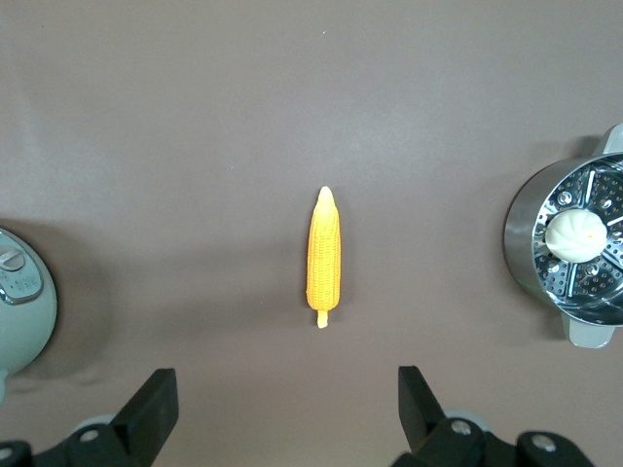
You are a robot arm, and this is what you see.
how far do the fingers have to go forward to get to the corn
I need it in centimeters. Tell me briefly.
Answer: The corn is 38.3 centimeters ahead.
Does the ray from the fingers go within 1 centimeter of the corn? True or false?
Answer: false
